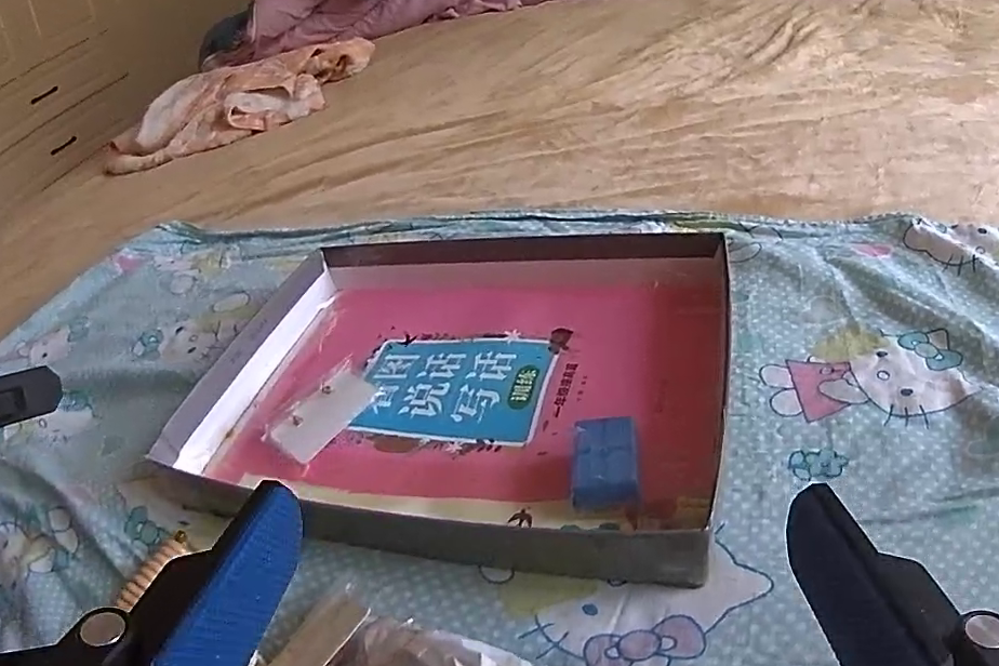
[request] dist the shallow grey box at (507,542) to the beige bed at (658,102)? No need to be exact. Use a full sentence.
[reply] The real-world distance between the shallow grey box at (507,542) and the beige bed is approximately 0.60 metres.
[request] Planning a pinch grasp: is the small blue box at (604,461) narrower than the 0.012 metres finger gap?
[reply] No
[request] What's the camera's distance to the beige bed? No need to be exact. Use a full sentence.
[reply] From the viewpoint of this photo, the beige bed is 0.74 metres away.
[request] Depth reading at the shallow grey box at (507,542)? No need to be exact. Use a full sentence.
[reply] The picture puts the shallow grey box at (507,542) at a depth of 0.26 metres.
